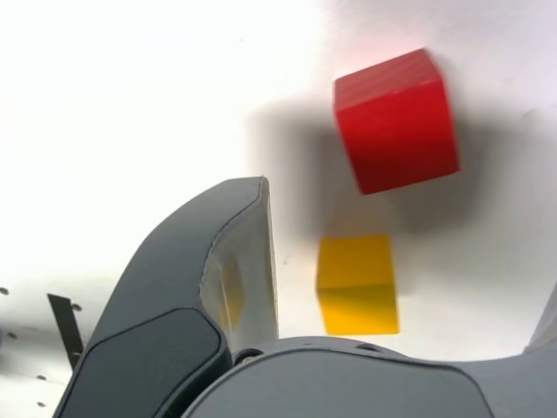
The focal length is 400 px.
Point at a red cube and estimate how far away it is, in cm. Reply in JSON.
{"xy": [392, 108], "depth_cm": 14.5}
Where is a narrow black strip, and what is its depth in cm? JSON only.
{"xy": [65, 318], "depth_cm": 33.5}
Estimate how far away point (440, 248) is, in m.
0.226
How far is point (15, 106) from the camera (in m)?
0.218
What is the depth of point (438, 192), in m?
0.205
